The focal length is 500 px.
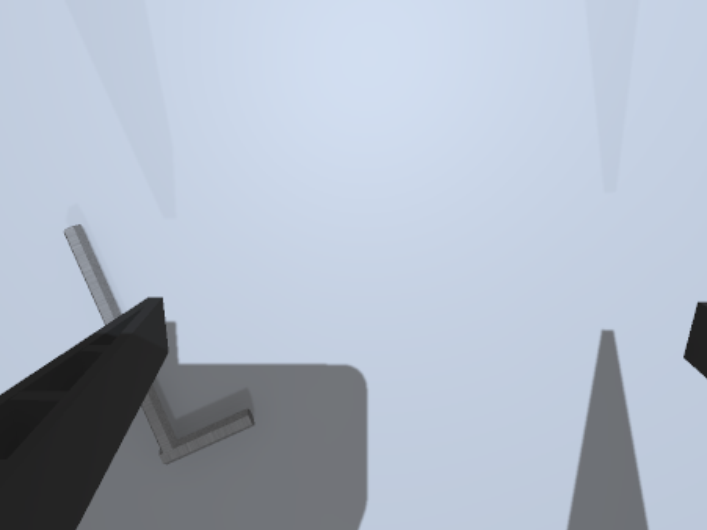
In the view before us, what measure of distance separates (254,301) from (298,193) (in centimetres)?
3.0

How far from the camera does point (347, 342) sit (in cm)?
12.9

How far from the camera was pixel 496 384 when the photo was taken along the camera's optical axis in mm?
133

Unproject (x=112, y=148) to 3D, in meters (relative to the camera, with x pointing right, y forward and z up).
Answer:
(-0.061, 0.121, 0.029)

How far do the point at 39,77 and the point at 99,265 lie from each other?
4.9cm

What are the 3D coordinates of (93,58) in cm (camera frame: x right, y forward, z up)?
(-6.5, 11.9, 5.1)

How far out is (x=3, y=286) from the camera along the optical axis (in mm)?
120

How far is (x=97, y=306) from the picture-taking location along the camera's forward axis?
0.119m

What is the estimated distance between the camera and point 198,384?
4.96 inches

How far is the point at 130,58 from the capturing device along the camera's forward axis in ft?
0.393

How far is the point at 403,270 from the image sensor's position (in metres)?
0.129

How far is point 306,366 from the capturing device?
5.05 inches

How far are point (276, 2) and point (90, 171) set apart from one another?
0.208 feet

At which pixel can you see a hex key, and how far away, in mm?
(152,403), 121 mm
